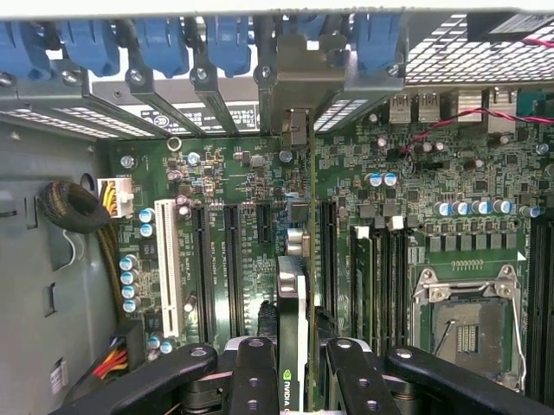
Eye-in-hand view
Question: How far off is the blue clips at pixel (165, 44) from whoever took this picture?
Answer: The depth is 92 mm.

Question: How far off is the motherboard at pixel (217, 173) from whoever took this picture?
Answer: The depth is 217 mm.

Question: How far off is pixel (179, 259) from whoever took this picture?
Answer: The depth is 218 mm.

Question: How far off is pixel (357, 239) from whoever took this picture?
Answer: The depth is 209 mm.

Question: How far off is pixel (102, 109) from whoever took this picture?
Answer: The depth is 125 mm.

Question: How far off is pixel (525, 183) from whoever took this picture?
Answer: The depth is 224 mm.

